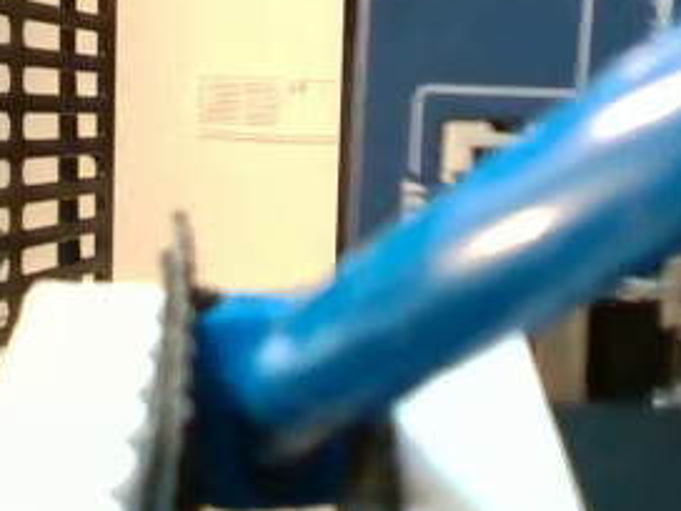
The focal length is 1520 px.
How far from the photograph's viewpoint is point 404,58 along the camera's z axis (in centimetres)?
15.6

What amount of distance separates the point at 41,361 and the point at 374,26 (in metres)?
0.069

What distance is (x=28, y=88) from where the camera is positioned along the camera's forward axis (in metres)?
0.487

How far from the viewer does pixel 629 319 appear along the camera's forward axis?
156 millimetres

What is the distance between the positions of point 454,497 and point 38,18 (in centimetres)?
43.0

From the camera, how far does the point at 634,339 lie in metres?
0.156

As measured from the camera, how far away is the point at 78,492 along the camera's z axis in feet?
0.274

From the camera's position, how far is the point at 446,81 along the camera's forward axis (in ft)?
0.510

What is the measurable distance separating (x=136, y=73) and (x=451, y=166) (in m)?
0.441

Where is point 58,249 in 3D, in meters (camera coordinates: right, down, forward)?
(-0.096, -0.002, 0.522)

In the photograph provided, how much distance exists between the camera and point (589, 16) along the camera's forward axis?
0.152 m

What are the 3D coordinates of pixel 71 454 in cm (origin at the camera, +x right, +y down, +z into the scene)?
(-1.6, 1.1, 8.7)

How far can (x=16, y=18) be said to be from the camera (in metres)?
0.473

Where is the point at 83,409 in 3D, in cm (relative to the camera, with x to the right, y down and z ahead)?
(-1.6, 0.9, 9.3)

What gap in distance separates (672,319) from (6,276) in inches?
13.80

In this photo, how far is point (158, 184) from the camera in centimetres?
59.0
